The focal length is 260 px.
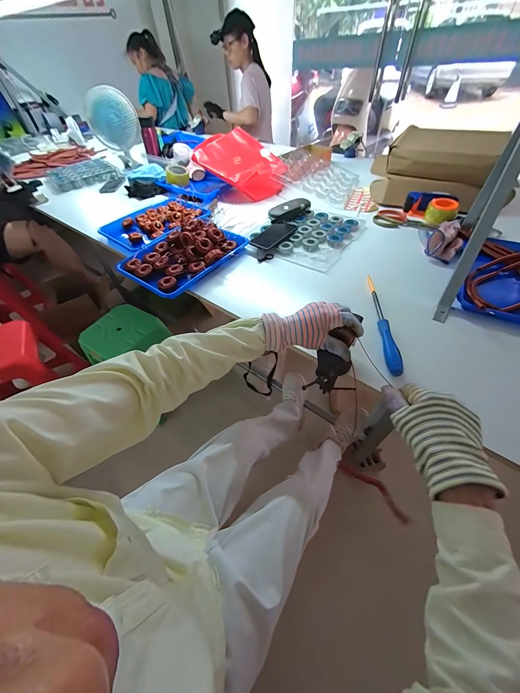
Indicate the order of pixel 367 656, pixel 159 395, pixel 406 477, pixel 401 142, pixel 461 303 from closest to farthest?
pixel 159 395, pixel 461 303, pixel 367 656, pixel 401 142, pixel 406 477

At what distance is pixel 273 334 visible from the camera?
0.39 meters

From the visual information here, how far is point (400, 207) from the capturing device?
87.5 cm

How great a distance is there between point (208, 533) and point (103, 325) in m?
0.87

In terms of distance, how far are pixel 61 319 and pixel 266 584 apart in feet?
4.46

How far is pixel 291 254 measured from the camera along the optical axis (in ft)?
2.48

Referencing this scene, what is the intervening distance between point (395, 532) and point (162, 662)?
3.021 feet

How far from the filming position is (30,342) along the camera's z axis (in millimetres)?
1057

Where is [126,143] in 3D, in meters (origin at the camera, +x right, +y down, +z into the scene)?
(-0.664, -1.007, 1.269)

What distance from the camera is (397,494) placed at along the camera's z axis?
0.95 m

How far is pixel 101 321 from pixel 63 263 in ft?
2.21

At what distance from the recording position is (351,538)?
0.93m

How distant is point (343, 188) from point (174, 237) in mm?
688

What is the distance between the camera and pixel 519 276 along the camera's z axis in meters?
0.63

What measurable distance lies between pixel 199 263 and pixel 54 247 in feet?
3.57

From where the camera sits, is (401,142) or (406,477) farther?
(406,477)

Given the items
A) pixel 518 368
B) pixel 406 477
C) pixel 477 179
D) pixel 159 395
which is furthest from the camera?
pixel 406 477

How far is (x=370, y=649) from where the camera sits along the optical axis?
24.91 inches

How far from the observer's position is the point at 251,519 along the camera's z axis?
529mm

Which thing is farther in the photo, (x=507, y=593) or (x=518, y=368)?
(x=518, y=368)

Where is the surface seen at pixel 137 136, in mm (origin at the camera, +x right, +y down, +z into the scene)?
(-601, -1028, 1249)

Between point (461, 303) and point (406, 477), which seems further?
point (406, 477)

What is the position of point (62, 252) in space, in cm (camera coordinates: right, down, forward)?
(-104.1, -49.2, 134.5)
